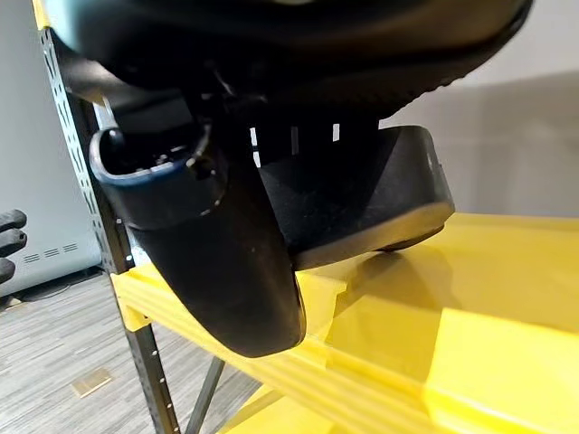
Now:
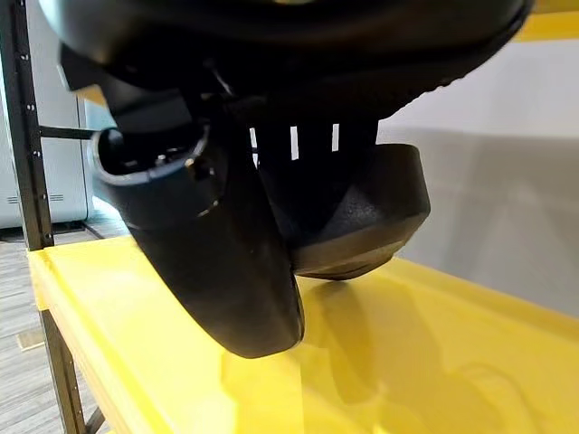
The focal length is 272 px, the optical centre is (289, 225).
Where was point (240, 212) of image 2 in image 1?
on the gripper
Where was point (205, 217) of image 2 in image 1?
on the gripper
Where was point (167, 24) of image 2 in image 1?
on the gripper
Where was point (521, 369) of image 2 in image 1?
out of view
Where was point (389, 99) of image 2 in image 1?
on the gripper
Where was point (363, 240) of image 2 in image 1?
moved
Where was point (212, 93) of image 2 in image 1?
on the gripper
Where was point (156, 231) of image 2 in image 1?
on the gripper
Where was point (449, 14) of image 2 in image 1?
on the gripper
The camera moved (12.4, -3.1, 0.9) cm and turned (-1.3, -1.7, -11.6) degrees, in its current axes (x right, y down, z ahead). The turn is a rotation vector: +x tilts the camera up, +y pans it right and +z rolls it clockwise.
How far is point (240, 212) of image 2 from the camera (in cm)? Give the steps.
In image 1: it moves with the camera, so can't triangulate
Estimated depth: about 6.4 cm
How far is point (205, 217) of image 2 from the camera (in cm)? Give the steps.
In image 1: it moves with the camera, so can't triangulate
Estimated depth: about 6.0 cm
